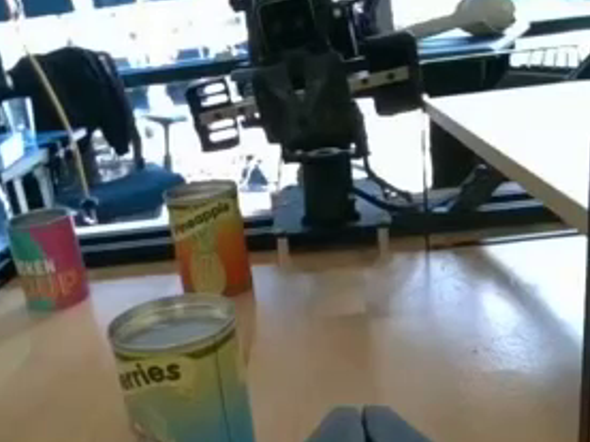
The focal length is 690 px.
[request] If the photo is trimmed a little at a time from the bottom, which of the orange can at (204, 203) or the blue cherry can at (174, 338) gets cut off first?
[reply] The blue cherry can
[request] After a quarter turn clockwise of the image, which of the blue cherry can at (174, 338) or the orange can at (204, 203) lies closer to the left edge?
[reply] The blue cherry can
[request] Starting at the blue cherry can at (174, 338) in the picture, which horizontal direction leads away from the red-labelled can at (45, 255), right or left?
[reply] Right
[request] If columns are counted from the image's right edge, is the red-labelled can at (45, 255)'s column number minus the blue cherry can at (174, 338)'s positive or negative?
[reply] Positive
